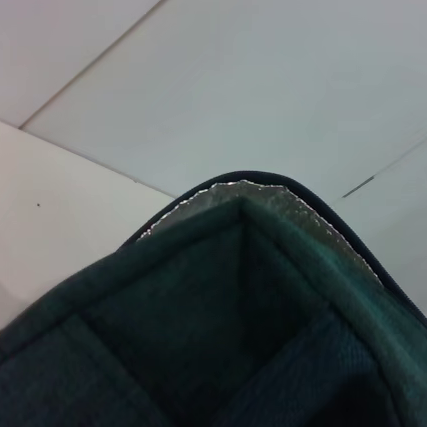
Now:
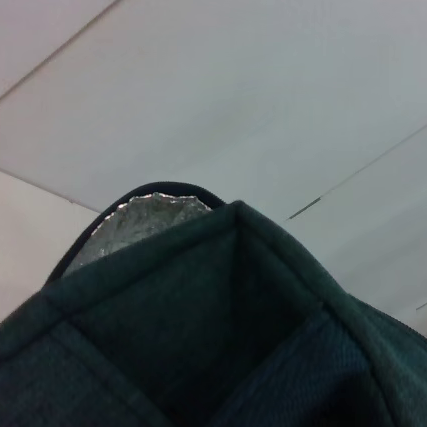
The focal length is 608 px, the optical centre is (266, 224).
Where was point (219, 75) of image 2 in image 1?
[275, 55]
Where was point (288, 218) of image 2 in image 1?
[342, 197]
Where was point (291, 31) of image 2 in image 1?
[346, 9]
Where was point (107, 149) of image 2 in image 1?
[168, 130]
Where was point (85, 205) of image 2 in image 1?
[148, 185]
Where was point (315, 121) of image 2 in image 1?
[369, 99]
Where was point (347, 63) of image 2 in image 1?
[402, 39]
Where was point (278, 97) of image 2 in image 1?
[333, 75]
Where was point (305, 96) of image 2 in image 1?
[359, 74]
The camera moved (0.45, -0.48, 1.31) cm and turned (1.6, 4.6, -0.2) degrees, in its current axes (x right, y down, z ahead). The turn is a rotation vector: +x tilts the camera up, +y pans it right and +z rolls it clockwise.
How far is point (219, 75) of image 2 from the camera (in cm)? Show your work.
Same point in image 1: (275, 55)
Lens distortion: small
Corrected for the turn = (275, 55) rotated by (-1.6, -4.6, 0.2) degrees = (227, 73)
Parallax in x = 227 - 219 = 8 px, too small to triangulate
Estimated depth ≈ 46.3 cm
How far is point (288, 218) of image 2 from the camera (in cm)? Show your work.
Same point in image 1: (342, 197)
Lens distortion: small
Corrected for the turn = (342, 197) rotated by (-1.6, -4.6, 0.2) degrees = (293, 214)
Parallax in x = 293 - 288 = 5 px, too small to triangulate
Estimated depth ≈ 70.9 cm
